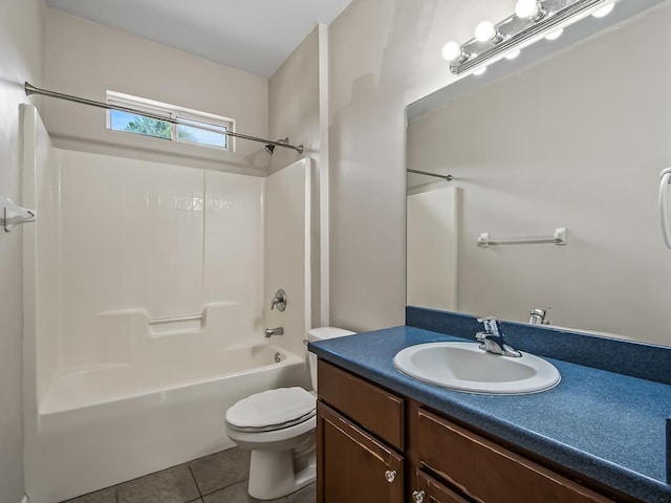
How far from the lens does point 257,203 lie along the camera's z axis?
3.00 metres

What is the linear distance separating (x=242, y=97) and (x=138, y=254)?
5.35 ft

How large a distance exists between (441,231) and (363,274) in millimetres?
605

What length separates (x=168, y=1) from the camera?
84.1 inches

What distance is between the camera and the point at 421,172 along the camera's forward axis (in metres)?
1.60

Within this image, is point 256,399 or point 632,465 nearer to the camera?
point 632,465

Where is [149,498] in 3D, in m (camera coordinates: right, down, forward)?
(-0.92, 1.22, 1.64)

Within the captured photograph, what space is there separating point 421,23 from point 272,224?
72.4 inches

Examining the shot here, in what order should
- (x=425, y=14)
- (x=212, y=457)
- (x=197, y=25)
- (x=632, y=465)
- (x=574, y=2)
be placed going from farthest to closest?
(x=197, y=25) → (x=212, y=457) → (x=425, y=14) → (x=574, y=2) → (x=632, y=465)

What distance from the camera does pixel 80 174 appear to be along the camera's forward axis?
229 centimetres

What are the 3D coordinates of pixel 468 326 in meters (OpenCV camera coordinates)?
(0.54, 0.31, 1.35)

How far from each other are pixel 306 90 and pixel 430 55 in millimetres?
1159

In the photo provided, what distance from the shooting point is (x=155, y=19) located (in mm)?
2312

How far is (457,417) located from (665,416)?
0.41m

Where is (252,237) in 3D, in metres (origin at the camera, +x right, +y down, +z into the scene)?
(-0.75, -0.13, 2.98)

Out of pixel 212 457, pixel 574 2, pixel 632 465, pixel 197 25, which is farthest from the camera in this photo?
pixel 197 25

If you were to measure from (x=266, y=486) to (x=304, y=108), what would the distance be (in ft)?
7.89

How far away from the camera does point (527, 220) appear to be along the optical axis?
1.21m

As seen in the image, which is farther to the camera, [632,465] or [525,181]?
[525,181]

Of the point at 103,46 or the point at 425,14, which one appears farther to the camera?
the point at 103,46

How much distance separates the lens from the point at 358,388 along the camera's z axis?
1060 mm

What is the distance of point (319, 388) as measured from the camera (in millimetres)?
1266

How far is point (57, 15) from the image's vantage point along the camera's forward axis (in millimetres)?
2252
